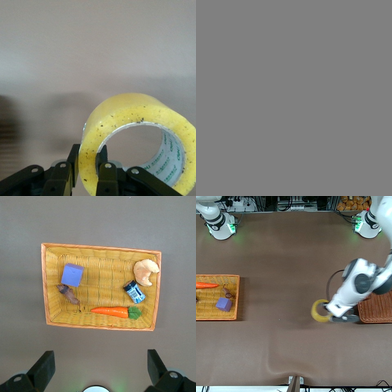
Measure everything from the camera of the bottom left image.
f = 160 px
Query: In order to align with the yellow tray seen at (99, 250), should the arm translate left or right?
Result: left
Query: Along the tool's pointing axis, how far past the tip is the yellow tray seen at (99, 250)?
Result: 14.8in
